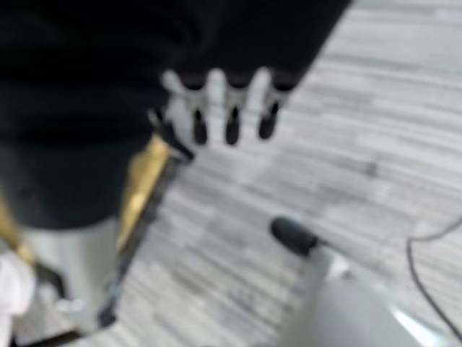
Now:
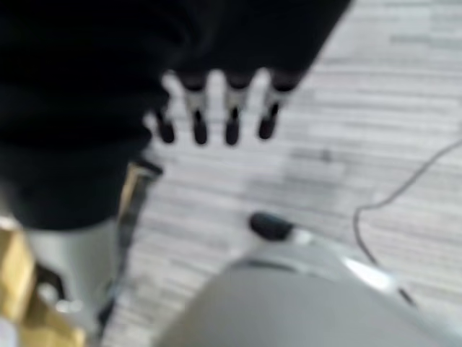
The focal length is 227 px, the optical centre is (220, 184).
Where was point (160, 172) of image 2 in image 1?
[191, 157]
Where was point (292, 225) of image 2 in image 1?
[318, 239]
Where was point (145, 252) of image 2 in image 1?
[164, 233]
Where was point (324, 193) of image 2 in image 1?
[361, 210]
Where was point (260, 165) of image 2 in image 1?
[295, 168]
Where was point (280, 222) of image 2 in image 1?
[304, 232]
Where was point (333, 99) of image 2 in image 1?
[392, 109]
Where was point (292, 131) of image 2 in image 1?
[338, 137]
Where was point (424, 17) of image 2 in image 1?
out of view
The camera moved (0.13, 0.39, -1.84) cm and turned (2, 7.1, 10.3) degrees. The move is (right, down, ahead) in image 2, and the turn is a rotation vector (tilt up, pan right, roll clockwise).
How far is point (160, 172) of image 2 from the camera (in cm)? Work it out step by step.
In image 1: (191, 157)
Lens distortion: small
Corrected for the turn = (191, 157) rotated by (-2, -7.1, -10.3) degrees = (158, 173)
Parallax in x = 158 - 160 = -2 px, too small to triangulate
Depth by eye: about 75.8 cm
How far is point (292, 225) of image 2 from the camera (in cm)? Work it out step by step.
In image 1: (318, 239)
Lens distortion: small
Corrected for the turn = (318, 239) rotated by (-2, -7.1, -10.3) degrees = (295, 229)
Parallax in y = 229 - 225 = 4 px, too small to triangulate
Depth by eye: about 60.6 cm
